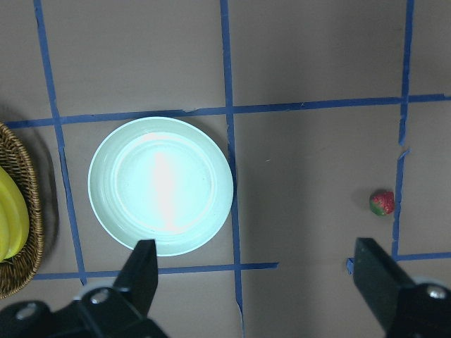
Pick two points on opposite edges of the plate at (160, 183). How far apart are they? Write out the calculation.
Real size ≈ 19.7 cm
Opposite edges: (89, 167), (230, 203)
Size in the image = √((230 - 89)² + (203 - 167)²) = 146 px
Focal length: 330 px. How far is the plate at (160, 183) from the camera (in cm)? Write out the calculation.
Depth = focal length · real size / size in the image = 330 · 19.7 / 146 = 44.5 cm
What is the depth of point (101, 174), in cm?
45.4
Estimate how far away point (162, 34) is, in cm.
43.0
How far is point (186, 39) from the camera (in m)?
0.432
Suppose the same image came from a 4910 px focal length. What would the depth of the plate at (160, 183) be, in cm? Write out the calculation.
Depth = focal length · real size / size in the image = 4910 · 19.7 / 146 = 662.5 cm
